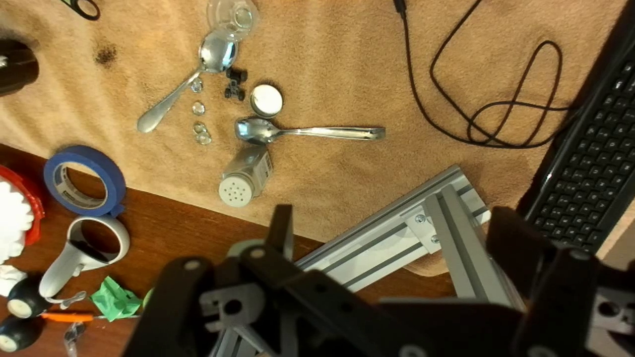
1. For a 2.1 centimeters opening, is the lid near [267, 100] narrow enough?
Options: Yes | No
No
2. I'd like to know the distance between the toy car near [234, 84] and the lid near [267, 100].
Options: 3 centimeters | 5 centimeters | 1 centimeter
5 centimeters
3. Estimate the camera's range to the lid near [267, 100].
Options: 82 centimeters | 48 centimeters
48 centimeters
